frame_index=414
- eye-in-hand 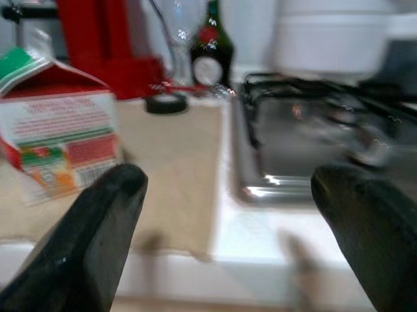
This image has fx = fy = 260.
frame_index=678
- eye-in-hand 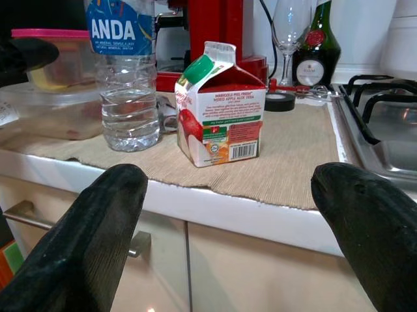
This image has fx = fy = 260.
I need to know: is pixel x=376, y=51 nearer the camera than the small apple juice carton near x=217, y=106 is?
nope
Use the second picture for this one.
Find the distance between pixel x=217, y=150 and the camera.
0.246 metres
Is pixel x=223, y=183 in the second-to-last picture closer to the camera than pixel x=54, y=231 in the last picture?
nope
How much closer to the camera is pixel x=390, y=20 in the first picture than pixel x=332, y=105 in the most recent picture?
0.078 metres
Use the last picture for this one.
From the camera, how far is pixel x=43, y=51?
0.266 metres
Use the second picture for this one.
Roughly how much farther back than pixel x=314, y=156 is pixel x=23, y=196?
0.062 metres
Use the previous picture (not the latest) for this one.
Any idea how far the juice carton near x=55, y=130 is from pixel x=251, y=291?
0.153 metres
